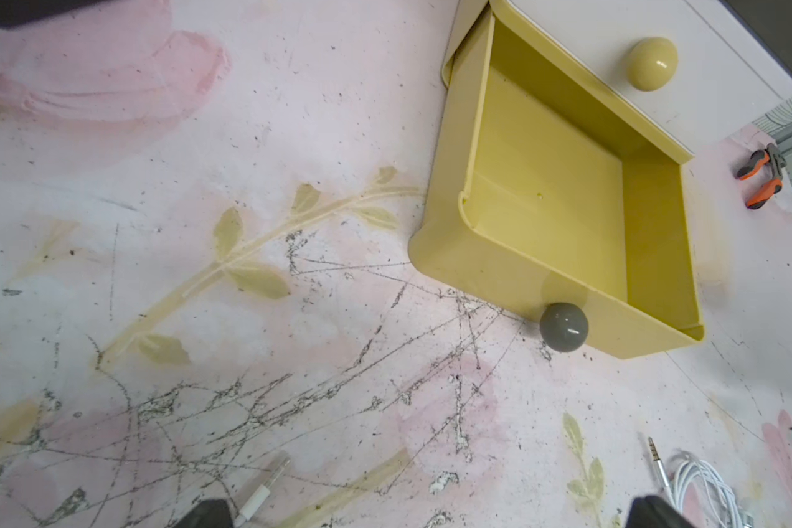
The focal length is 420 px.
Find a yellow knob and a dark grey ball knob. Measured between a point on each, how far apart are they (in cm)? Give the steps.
Yellow knob: pixel (655, 54), depth: about 25.2 cm
Dark grey ball knob: pixel (564, 321), depth: about 25.0 cm
Gap across the image: about 16.0 cm
Depth gap = 25.2 - 25.0 = 0.2 cm
Total distance = sqrt(gap across the image^2 + depth gap^2) = sqrt(16.0^2 + 0.2^2) = 16.0 cm
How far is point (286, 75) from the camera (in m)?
0.254
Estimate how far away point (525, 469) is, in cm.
24.6
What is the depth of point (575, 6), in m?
0.253
